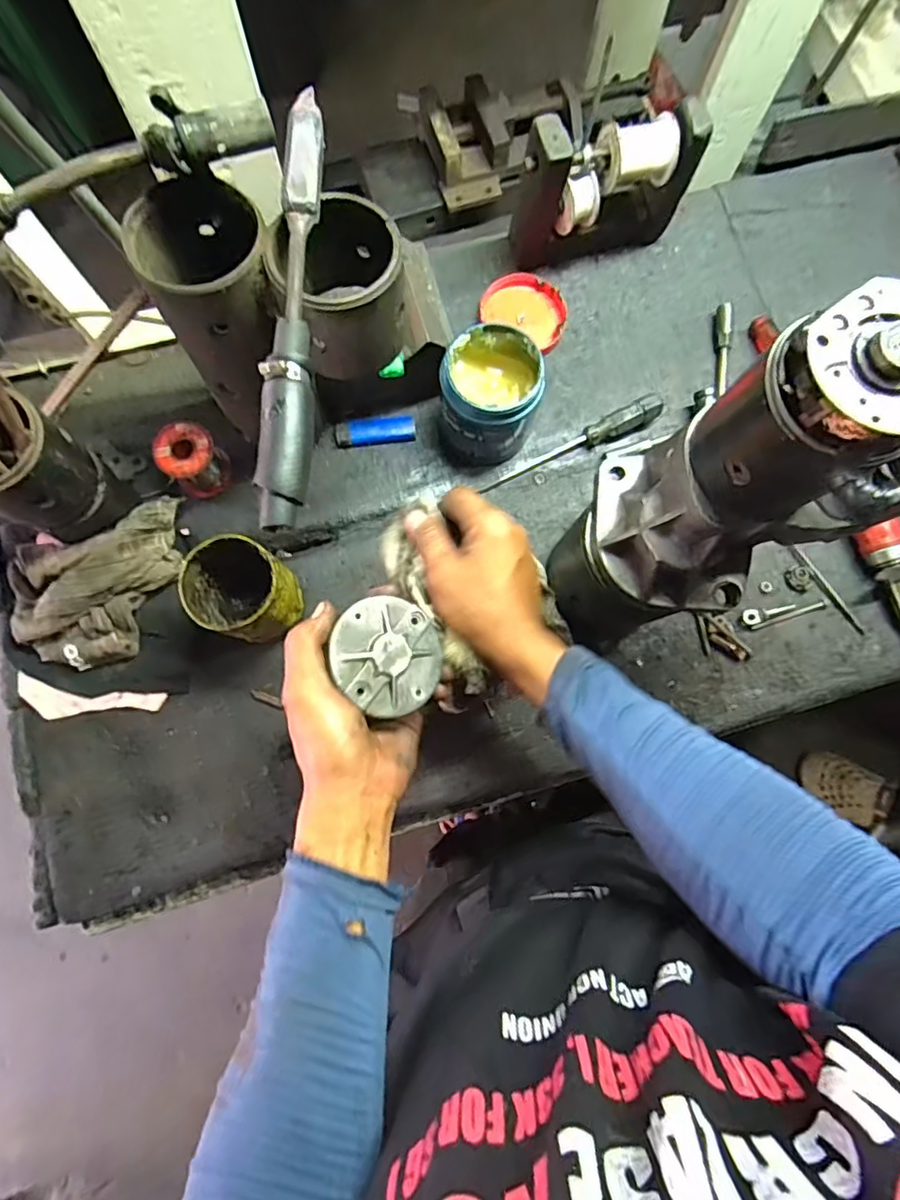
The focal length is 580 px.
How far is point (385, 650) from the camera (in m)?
0.368
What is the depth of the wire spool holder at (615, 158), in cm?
56.4
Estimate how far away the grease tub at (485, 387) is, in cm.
53.9
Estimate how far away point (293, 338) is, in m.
0.334
